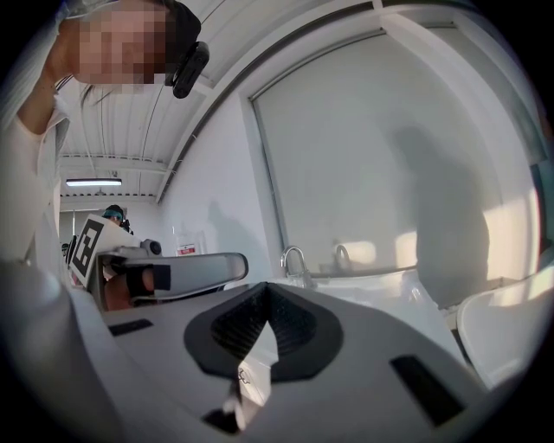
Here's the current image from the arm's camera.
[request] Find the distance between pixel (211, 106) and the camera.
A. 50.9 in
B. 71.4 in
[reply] A.
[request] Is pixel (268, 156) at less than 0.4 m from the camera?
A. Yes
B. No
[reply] B.
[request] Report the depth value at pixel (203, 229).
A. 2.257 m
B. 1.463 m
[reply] B.
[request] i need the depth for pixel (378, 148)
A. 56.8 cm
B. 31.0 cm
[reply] A.
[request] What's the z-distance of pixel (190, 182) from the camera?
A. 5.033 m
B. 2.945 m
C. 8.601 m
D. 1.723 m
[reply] D.
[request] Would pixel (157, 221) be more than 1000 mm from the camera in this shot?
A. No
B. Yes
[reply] B.
